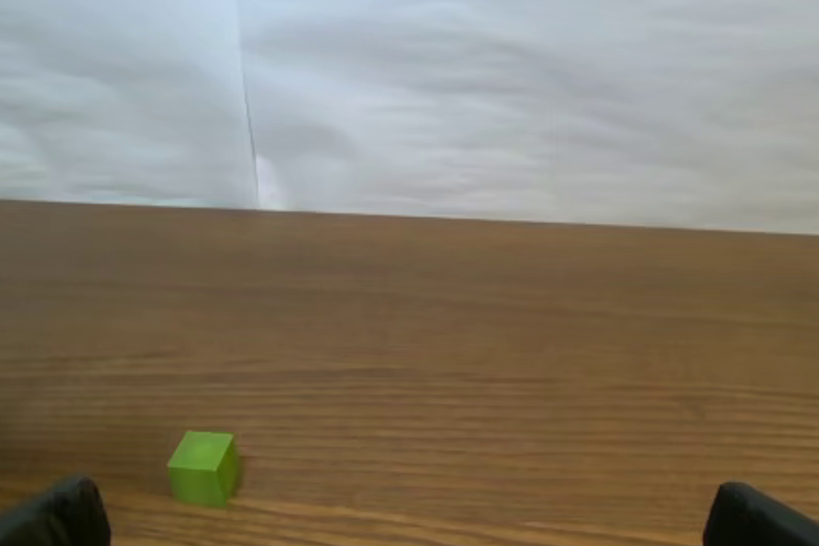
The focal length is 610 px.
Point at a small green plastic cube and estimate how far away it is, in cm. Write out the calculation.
Position in the image: (204, 462)
Opposite edges: (203, 432), (203, 503)
Size in pixels = 503 - 432 = 71 px
Actual size ≈ 3.6 cm
Distance from the camera = focal length * actual size / size in pixels = 610 * 3.6 / 71 = 30.9 cm
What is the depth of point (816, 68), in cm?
52.1
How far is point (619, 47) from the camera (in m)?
0.53
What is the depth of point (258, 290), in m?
0.50
